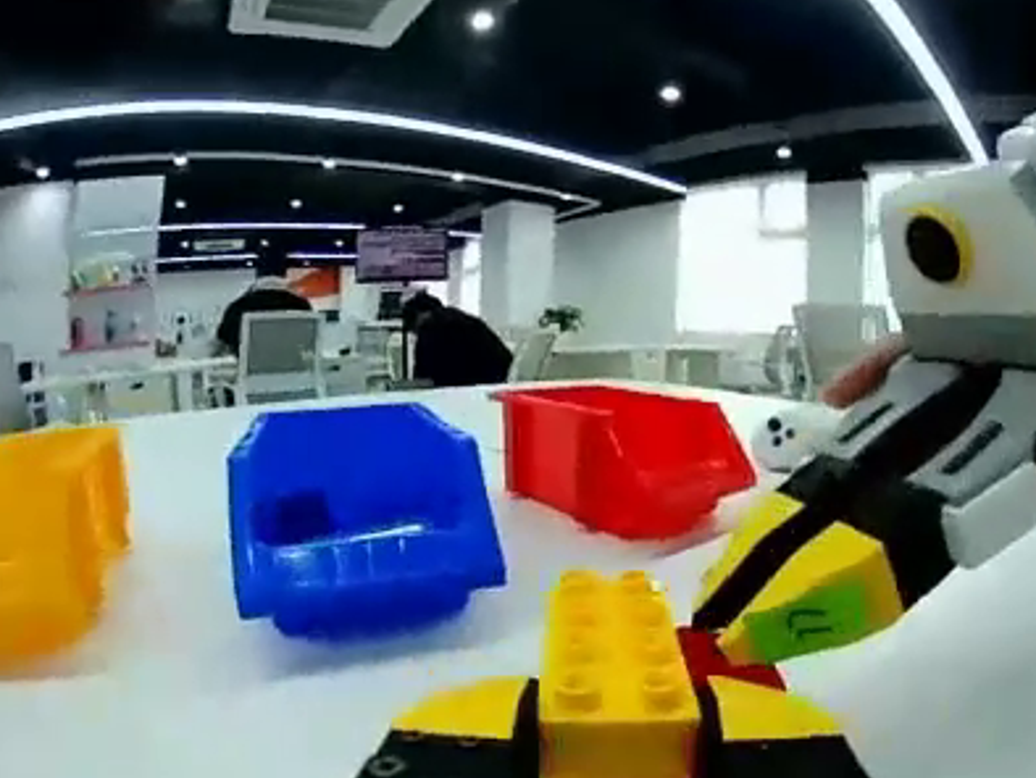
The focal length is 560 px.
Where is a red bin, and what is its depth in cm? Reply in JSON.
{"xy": [603, 461], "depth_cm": 33.5}
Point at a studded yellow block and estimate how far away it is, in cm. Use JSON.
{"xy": [616, 697], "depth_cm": 10.1}
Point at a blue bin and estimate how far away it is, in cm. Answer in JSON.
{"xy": [358, 505], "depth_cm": 32.7}
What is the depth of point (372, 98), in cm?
325.9
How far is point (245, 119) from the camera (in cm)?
315.0
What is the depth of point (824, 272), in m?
4.423
